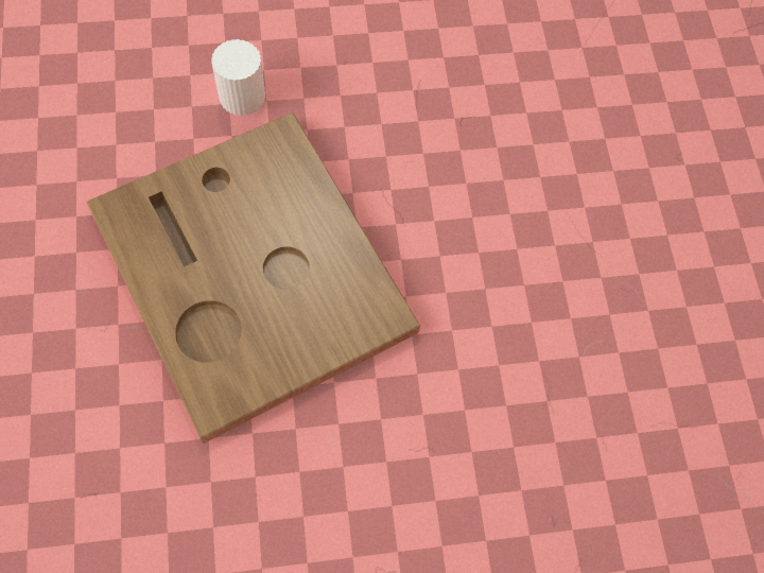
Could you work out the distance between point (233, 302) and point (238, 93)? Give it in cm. about 8 cm
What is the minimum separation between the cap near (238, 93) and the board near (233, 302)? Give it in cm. about 1 cm
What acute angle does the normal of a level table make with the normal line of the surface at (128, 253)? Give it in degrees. about 0°
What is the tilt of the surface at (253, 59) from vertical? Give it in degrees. about 90°
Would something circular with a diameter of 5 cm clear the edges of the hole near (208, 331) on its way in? no
